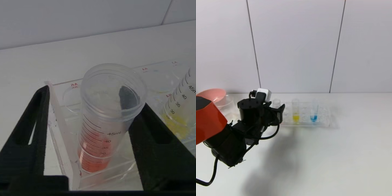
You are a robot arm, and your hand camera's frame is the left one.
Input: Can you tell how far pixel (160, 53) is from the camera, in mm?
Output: 342 mm
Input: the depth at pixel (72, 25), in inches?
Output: 12.5 in
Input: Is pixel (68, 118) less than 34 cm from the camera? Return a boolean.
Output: true
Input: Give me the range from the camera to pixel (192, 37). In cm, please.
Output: 39.4 cm
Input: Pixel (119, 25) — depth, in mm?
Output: 369 mm
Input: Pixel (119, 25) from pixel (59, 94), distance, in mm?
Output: 215 mm
